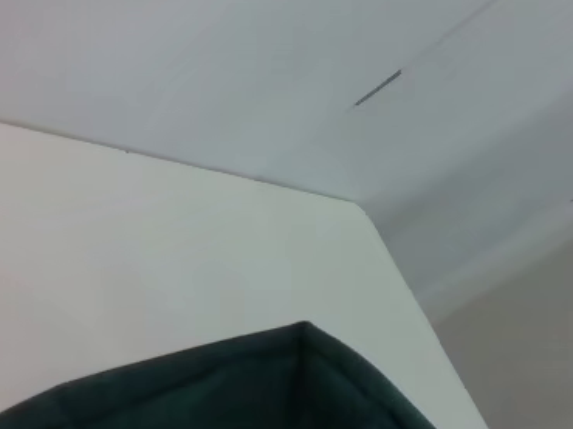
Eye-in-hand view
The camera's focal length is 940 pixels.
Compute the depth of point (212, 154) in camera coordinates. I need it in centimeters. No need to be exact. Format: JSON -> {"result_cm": 69}
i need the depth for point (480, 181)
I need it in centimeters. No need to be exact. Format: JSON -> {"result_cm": 106}
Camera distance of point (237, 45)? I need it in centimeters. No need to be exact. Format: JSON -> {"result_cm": 56}
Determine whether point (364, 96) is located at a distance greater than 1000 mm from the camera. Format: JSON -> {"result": false}
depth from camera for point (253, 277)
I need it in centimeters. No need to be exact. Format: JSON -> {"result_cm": 67}
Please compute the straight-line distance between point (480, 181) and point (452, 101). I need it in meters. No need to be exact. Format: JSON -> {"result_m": 0.27}
